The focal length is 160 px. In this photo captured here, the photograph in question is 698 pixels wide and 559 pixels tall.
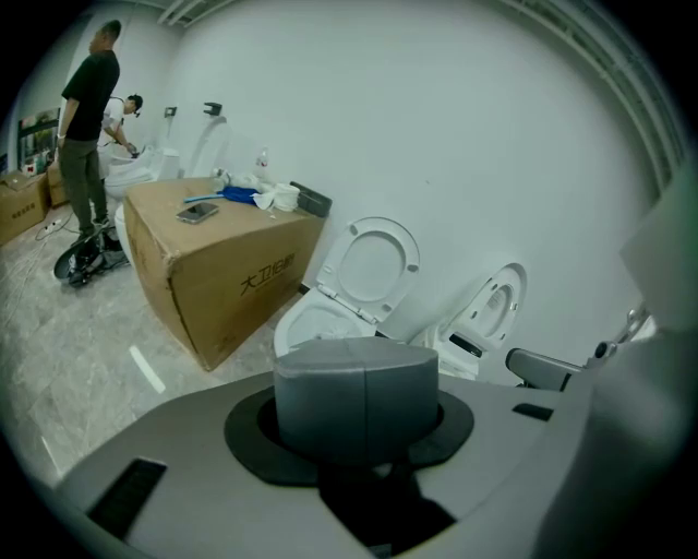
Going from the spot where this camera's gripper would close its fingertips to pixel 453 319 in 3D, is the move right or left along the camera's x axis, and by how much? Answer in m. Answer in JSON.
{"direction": "right", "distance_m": 0.530}

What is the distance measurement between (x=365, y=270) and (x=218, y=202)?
25.33 inches

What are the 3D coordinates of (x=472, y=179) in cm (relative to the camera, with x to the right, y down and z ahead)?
(61.9, -50.5, 62.3)

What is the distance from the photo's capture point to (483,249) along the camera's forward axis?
0.736 metres

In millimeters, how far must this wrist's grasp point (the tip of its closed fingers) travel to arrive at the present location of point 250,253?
525

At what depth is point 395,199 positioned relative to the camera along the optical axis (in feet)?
2.559

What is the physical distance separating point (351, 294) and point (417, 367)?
657 mm

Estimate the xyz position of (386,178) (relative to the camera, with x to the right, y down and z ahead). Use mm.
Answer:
(199, -524, 748)

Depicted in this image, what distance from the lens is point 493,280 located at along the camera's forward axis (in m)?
0.663

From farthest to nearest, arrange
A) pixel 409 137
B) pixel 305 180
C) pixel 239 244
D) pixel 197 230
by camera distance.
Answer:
pixel 305 180, pixel 409 137, pixel 239 244, pixel 197 230

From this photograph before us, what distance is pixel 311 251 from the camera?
1005 mm

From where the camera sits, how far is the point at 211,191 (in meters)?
0.529

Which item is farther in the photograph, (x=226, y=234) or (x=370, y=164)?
(x=370, y=164)

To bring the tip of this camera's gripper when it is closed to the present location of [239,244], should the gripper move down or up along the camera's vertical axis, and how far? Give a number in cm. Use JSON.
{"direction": "up", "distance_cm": 16.2}

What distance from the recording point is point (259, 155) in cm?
76.4

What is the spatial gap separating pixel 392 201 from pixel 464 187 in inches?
14.84

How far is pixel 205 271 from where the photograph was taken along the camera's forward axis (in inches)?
13.76

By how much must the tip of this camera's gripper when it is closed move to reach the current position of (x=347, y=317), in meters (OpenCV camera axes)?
(-0.008, 0.112, 0.641)

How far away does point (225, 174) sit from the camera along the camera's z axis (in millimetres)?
598

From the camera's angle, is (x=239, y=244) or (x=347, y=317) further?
(x=347, y=317)

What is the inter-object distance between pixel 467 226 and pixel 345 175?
69.8 cm

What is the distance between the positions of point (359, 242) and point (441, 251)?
1.619 feet

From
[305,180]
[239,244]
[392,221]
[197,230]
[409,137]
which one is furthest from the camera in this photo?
[305,180]

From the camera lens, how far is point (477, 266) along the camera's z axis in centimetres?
78.3

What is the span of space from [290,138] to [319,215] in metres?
0.546

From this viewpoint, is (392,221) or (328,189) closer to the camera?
(392,221)

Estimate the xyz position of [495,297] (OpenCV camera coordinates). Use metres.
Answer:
(0.823, 0.089, 0.734)
